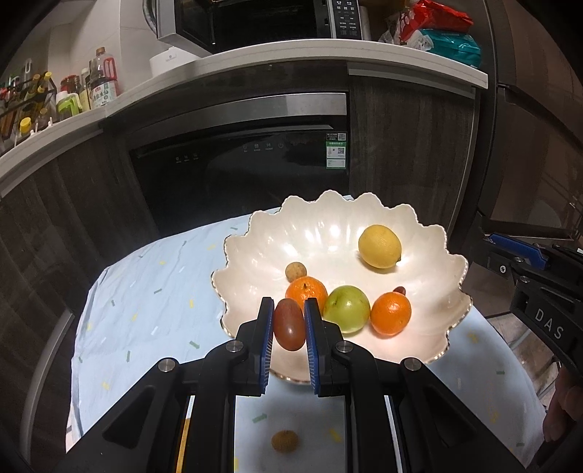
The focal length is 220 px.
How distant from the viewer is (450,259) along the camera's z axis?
8.48 inches

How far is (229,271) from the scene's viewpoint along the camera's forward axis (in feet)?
0.799

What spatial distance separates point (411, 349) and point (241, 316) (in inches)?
6.67

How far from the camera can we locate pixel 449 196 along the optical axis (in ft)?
1.523

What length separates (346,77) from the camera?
1.109 feet

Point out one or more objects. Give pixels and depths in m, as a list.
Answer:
- reddish plum (288, 324): 0.107 m
- scalloped bowl (255, 233): 0.297 m

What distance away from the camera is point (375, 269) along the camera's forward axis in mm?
286

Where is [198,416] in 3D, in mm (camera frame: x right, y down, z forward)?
(-23, 43, 42)

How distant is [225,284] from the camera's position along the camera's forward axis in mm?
226

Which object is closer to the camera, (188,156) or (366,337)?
(366,337)

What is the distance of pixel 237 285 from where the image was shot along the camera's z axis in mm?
242

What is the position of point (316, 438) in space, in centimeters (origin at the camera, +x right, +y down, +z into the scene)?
(2.4, 16.9, 14.4)

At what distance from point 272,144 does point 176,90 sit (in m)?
0.270

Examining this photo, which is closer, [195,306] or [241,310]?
[241,310]

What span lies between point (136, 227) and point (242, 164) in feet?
1.355

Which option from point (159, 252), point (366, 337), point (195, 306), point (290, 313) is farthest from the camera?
point (159, 252)

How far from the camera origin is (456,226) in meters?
0.515

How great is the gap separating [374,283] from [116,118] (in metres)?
0.724
